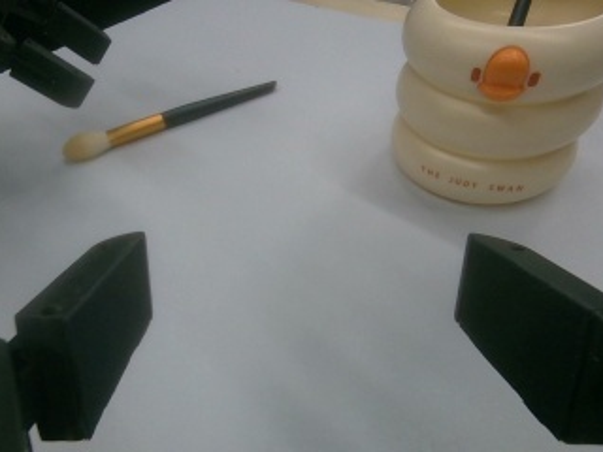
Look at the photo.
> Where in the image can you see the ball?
Ball not found
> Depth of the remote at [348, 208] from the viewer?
No remote visible
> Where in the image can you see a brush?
[168, 117]
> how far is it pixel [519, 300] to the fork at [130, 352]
No fork in this image
